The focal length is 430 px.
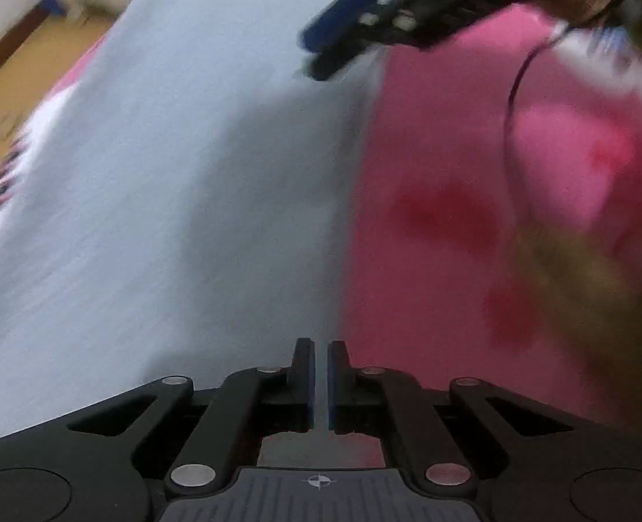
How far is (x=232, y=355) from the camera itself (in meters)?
0.180

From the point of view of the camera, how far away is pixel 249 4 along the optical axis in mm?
286

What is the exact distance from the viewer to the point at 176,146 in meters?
0.221

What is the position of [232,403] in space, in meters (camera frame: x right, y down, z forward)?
(-0.018, 0.029, 0.086)

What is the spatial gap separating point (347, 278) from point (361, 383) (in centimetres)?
11.5

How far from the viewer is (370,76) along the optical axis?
0.895 ft

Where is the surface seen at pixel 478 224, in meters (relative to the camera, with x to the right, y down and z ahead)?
(0.089, -0.020, 0.237)

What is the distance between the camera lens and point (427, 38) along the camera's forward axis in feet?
0.529

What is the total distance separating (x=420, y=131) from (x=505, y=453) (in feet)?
0.757

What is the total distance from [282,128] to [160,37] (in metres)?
0.122

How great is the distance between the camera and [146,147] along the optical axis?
21.8cm

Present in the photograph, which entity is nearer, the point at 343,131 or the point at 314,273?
the point at 314,273

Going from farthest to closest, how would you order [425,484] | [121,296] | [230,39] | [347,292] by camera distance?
[230,39]
[347,292]
[121,296]
[425,484]

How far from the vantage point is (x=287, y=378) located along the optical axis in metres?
0.107

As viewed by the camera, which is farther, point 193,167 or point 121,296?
point 193,167

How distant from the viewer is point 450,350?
206 mm

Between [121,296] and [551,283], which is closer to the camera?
[121,296]

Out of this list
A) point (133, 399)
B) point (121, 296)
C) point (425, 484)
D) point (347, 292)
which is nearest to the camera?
point (425, 484)

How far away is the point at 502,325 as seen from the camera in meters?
0.213

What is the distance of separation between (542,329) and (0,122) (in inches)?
47.00

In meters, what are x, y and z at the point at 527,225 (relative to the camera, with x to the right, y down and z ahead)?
(0.124, -0.021, 0.240)

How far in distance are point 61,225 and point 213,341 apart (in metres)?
0.097

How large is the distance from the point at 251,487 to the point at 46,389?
0.144m
